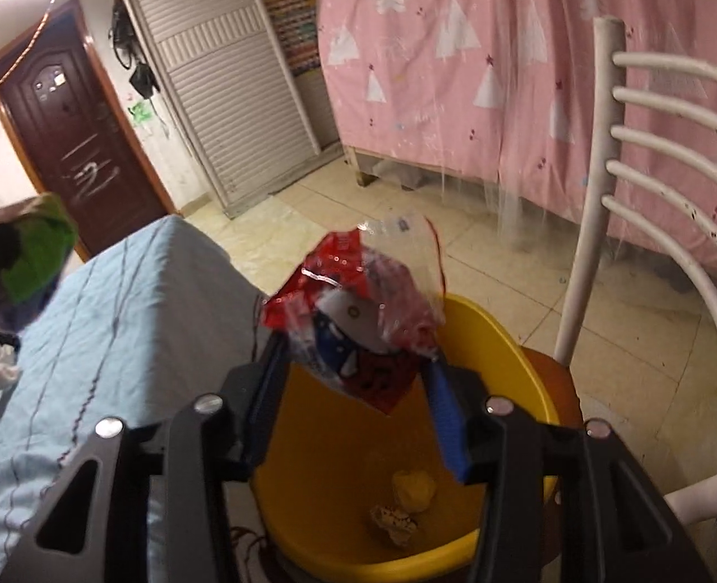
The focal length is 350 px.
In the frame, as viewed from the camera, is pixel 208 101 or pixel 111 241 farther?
pixel 111 241

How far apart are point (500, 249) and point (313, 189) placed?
122.7 cm

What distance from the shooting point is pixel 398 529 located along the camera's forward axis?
11.99 inches

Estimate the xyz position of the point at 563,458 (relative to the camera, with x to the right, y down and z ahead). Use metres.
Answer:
(0.047, 0.039, 0.063)

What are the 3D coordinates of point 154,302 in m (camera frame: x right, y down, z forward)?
(-0.145, 0.011, 0.216)

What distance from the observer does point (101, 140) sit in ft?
5.969

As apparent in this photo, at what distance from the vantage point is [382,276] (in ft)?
0.327

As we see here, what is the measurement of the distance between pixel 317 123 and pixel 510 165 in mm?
1558

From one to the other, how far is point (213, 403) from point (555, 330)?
1.036m

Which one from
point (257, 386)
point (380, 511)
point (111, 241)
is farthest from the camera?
point (111, 241)

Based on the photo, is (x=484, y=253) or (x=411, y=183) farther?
(x=411, y=183)

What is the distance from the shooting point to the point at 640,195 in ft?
2.187

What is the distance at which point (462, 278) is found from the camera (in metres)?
1.164

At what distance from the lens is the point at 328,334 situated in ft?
0.323

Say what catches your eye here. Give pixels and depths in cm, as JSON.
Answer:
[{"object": "yellow basin", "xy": [337, 477], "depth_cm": 35.1}]

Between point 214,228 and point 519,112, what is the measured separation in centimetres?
186.1

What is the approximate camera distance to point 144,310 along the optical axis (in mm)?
210

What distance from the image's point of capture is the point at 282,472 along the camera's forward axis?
0.254 meters
